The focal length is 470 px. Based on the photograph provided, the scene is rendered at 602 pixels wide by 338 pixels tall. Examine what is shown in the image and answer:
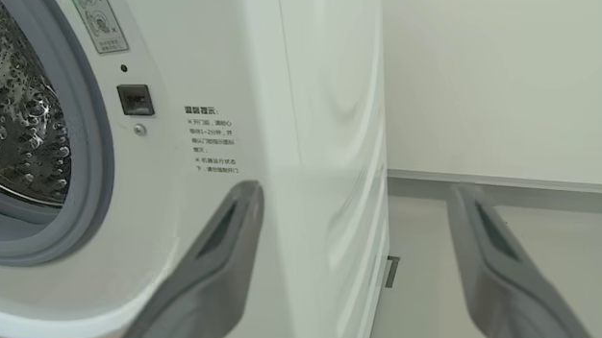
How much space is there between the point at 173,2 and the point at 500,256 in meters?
0.241

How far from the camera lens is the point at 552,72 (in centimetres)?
80.6

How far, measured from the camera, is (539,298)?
7.8cm

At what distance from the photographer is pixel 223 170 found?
31.5 cm

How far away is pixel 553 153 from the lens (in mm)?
877

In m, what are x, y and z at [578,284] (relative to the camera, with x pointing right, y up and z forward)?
(0.482, -0.200, 0.779)

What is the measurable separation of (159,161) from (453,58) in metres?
0.658

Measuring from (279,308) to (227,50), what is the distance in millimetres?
197

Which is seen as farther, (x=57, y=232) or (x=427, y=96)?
(x=427, y=96)

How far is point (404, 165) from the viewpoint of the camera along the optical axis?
0.988 meters

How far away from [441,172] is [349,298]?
500 mm

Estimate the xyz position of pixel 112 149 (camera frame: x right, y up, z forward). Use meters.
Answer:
(-0.140, 0.016, 0.361)

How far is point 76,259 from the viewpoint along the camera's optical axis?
0.431 meters

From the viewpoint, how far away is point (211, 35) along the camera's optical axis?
27.5cm

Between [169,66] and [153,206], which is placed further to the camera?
[153,206]

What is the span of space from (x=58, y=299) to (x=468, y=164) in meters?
0.759

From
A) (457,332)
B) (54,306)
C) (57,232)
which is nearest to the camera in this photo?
(57,232)

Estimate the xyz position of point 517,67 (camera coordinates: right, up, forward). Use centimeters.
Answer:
(38.6, 18.5, 82.2)

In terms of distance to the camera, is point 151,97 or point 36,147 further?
point 36,147

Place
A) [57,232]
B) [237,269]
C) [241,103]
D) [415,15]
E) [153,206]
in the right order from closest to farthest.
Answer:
[237,269], [241,103], [153,206], [57,232], [415,15]

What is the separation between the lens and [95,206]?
38.9 centimetres

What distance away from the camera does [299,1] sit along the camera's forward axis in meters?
0.340

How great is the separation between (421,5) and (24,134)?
0.640 meters
